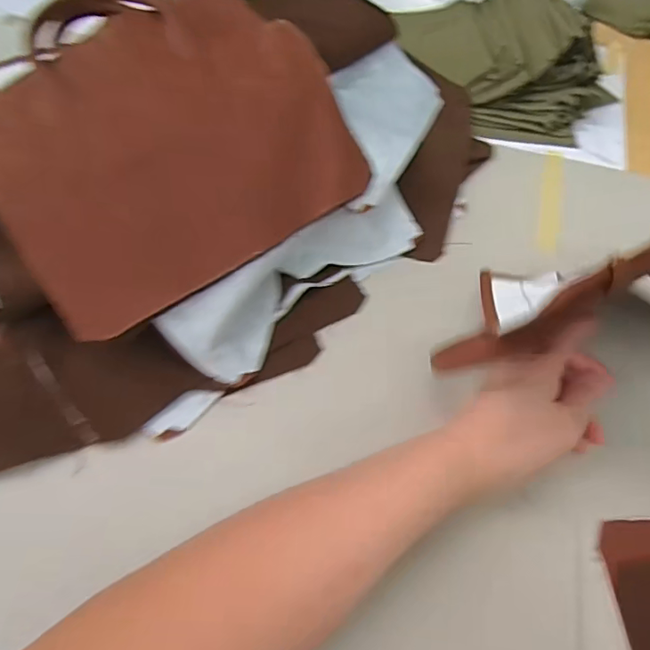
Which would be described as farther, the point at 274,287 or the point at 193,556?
the point at 274,287

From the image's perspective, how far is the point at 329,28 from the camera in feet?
1.652

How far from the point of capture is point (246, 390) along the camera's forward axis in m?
0.379

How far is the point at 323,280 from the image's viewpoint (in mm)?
434

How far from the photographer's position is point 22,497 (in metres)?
0.327

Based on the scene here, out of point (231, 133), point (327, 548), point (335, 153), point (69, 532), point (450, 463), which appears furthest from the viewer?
point (335, 153)

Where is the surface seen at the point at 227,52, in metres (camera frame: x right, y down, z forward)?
(-0.073, -0.205, 0.389)

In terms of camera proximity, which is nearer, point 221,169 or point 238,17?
point 221,169

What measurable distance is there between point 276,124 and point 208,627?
1.033 feet

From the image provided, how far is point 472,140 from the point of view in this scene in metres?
0.543

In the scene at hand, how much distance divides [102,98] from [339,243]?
0.208 m

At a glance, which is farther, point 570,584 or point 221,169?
point 221,169

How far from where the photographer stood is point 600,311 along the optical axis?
0.412 metres

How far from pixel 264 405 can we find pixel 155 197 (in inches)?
6.29

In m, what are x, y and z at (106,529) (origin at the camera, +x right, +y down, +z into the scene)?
(-0.137, 0.127, 0.333)

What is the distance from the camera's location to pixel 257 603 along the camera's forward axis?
23.0 centimetres

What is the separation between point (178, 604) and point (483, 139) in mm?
508

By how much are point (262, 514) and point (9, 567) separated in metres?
0.175

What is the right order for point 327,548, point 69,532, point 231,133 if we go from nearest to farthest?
point 327,548
point 69,532
point 231,133

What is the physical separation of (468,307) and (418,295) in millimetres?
42

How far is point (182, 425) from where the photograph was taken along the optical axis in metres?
0.362

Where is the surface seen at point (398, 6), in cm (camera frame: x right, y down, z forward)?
(10.6, -45.9, 74.1)

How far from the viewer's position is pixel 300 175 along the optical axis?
0.391 m
